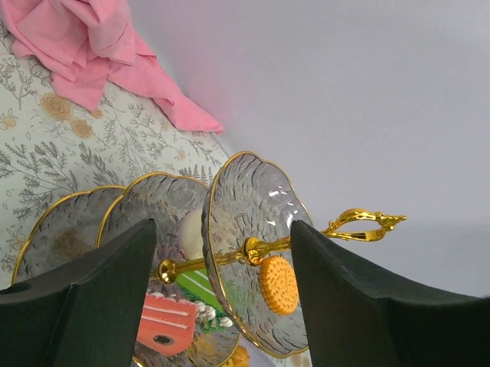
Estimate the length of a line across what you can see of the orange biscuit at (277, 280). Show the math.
Physical size ≈ 4.8 cm
Edge pixels: (271, 256), (286, 314)
Apparent size = √((286 - 271)² + (314 - 256)²) = 60 px
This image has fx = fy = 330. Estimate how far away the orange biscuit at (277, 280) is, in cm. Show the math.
Distance from the camera = focal length · physical size / apparent size = 330 · 4.8 / 60 = 26.4 cm
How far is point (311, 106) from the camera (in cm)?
59.6
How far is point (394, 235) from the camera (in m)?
0.705
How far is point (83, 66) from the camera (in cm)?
44.7
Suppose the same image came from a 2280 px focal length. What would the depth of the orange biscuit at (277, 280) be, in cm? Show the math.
Distance from the camera = focal length · physical size / apparent size = 2280 · 4.8 / 60 = 182.4 cm
